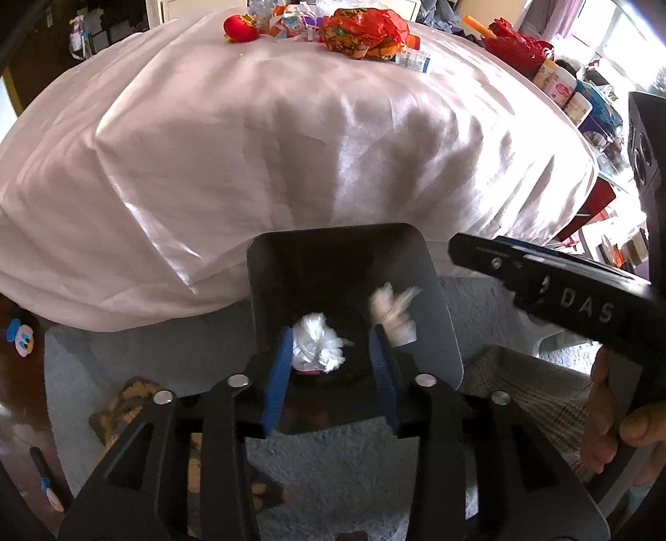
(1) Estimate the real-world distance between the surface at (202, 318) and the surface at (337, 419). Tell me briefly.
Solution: Best guess: 31.9 cm.
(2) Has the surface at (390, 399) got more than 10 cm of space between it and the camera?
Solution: no
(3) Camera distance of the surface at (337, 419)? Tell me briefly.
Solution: The camera is 18.9 cm from the surface at (337, 419).
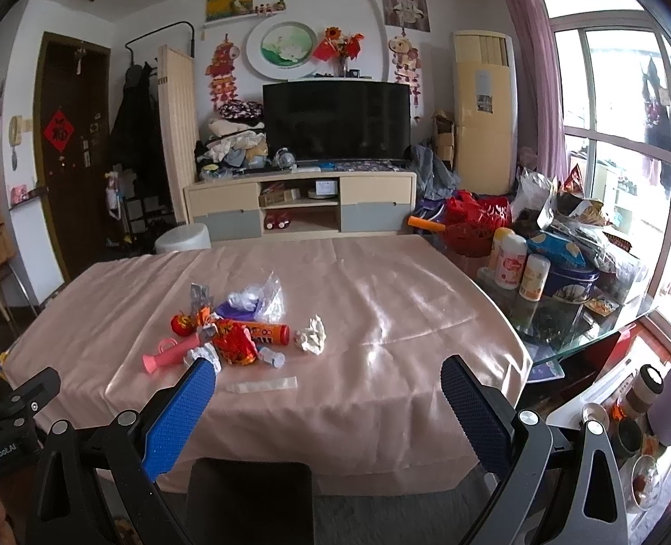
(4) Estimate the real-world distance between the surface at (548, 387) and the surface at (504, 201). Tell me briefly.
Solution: Best guess: 45.0 cm.
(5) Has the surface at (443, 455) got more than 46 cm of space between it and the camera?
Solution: no
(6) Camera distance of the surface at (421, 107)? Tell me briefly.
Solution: The camera is 186.8 cm from the surface at (421, 107).
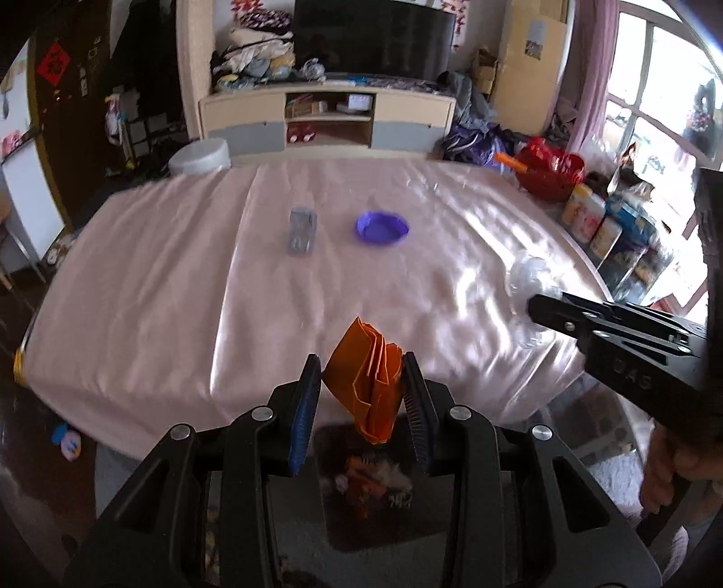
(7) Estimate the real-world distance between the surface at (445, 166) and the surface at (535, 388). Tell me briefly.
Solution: Best guess: 52.1 cm.
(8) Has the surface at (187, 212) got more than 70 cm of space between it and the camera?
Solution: no
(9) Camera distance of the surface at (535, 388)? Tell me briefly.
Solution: The camera is 37.2 cm from the surface at (535, 388).
